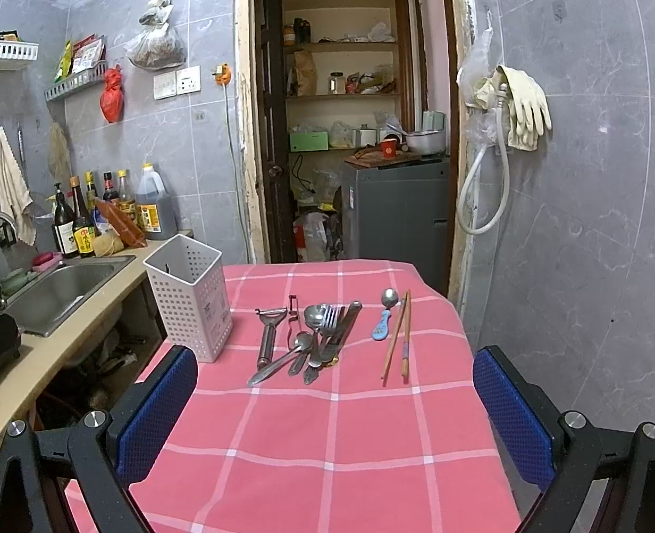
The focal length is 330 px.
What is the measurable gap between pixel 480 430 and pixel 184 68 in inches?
44.82

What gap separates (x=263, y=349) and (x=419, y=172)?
1115 millimetres

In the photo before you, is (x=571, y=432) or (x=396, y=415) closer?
(x=571, y=432)

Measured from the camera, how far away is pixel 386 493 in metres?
0.25

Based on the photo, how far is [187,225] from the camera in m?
1.05

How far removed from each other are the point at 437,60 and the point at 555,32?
3.679 ft

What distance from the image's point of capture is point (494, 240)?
1.02 m

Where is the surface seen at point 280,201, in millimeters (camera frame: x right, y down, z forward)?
(-261, -362, 1806)

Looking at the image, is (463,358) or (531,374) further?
(531,374)

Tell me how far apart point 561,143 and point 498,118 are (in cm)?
19.6

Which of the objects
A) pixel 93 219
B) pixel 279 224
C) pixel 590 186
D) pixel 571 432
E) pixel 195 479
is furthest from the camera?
pixel 279 224

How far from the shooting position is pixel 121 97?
829 millimetres

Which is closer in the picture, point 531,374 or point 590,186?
point 590,186

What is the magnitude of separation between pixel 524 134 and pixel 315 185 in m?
1.71

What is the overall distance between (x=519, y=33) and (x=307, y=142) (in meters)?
1.52

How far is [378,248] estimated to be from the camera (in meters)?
1.45

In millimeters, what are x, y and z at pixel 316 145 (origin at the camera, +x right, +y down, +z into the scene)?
(-75, -770, 2004)

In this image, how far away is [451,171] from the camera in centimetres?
107.1

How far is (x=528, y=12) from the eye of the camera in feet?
1.86

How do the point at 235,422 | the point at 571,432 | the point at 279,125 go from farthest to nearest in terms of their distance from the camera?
the point at 279,125 → the point at 235,422 → the point at 571,432

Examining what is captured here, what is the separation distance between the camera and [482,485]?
24.2cm

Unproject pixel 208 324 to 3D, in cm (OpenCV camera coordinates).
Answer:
(-17.1, 8.3, 44.7)

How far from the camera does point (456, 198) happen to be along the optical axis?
104.4 cm
